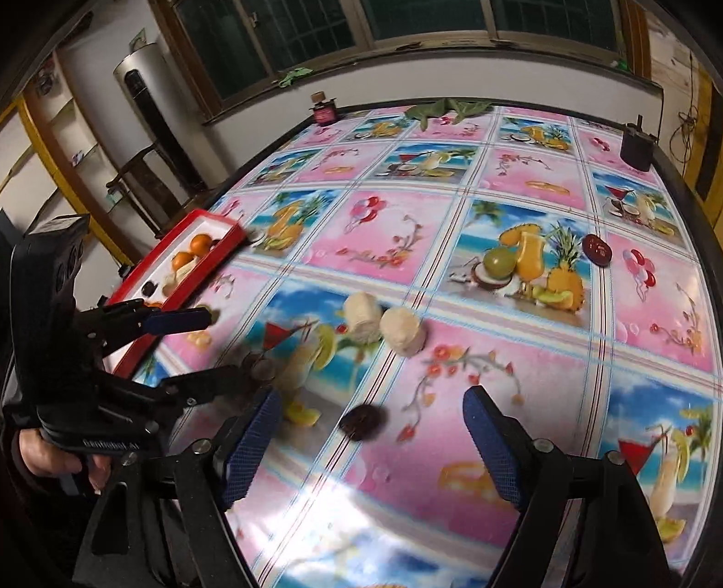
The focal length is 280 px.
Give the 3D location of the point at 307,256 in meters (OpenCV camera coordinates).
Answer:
(-0.056, -0.039, 0.290)

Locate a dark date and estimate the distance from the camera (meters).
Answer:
(364, 422), 0.156 meters

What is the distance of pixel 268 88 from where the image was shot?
132.9 cm

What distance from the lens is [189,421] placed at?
20.3 cm

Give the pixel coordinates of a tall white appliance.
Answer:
(148, 112)

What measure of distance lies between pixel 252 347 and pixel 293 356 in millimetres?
46

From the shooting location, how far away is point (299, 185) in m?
0.408

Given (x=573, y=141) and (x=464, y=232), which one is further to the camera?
(x=573, y=141)

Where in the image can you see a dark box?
(635, 149)

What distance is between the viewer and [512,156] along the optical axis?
31.1cm

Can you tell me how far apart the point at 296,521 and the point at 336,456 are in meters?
0.054

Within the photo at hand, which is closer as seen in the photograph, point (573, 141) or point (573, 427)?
point (573, 427)

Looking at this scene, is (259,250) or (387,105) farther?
(387,105)

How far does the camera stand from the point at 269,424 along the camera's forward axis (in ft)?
0.312

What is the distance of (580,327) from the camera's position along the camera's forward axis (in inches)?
6.17

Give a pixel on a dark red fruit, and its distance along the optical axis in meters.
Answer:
(598,248), 0.172 meters

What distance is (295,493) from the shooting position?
147mm

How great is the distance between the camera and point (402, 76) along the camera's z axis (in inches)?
40.56

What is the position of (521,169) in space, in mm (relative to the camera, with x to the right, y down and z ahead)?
(197, -160, 288)

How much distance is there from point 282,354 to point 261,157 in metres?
0.572

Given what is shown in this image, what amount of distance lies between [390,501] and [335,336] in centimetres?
12.8

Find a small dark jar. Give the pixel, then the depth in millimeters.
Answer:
(323, 110), 577 millimeters
